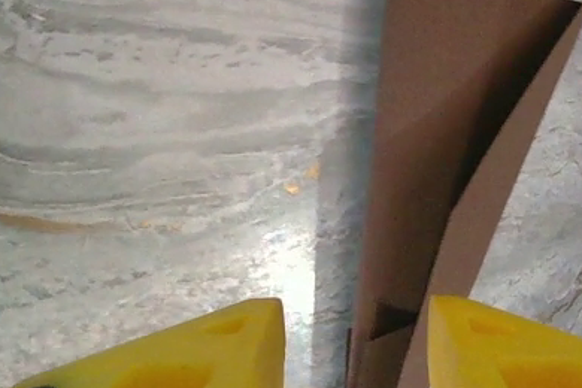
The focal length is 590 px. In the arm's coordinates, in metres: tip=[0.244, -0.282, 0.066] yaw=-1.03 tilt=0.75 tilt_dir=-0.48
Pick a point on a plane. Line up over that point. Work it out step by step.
Plane: pixel (458, 123)
Going straight down, the gripper lands at: (212, 248)
Gap right in the image ~ 0.074 m
Gap up in the image ~ 0.024 m
Image right, in the arm's axes = (cos(yaw), sin(yaw)) = (cos(-1.03), sin(-1.03)) = (0.515, -0.857)
Image up, in the arm's axes = (-sin(yaw), cos(yaw)) = (0.857, 0.515)
Move = gap right * image right + gap up * image up = 0.074 * (0.515, -0.857) + 0.024 * (0.857, 0.515) = (0.059, -0.051) m
Goal = tip + move = (0.244, -0.282) + (0.059, -0.051) = (0.303, -0.333) m
Length of the move = sqrt(0.059**2 + (-0.051)**2) = 0.078 m
Lined up already (within 0.02 m)? 0.078 >= 0.02, so no
